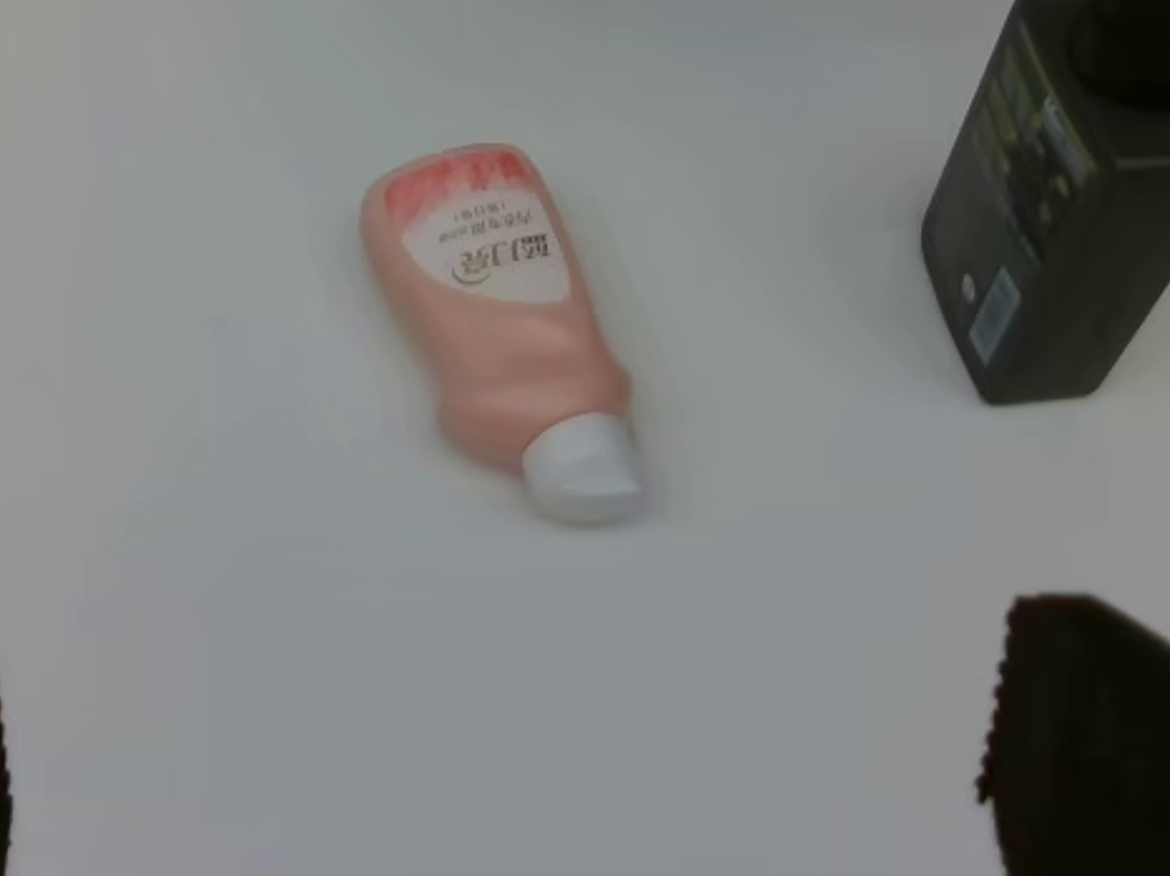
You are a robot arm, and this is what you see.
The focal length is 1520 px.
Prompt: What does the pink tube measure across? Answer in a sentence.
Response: To fit around the pink tube, the fingers should spread 4.8 centimeters.

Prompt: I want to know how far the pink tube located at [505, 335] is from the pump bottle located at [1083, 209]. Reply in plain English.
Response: Straight-line distance, the pink tube to the pump bottle: 14.2 centimeters.

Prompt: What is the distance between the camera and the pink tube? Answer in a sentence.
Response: The depth of the pink tube is 39.8 centimeters.

